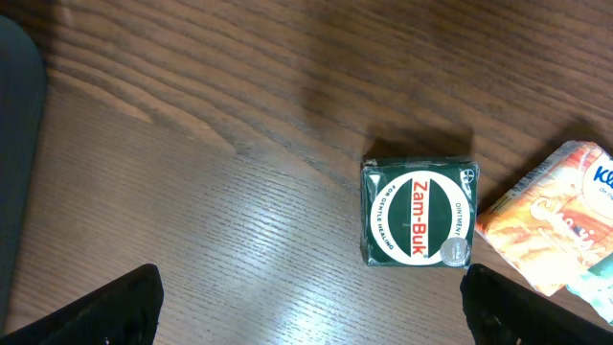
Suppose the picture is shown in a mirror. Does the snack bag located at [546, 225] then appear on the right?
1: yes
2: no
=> 2: no
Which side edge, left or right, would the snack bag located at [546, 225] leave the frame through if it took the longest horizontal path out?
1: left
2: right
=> 1: left
